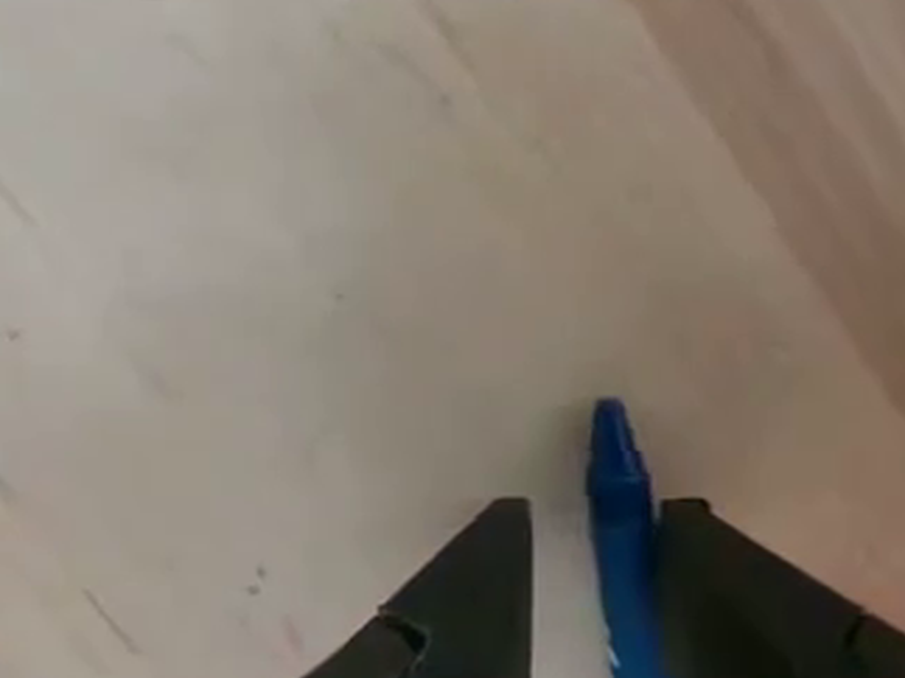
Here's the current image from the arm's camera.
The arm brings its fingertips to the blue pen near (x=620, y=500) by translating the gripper 0.2 cm right, 0.5 cm up and 0.1 cm back.
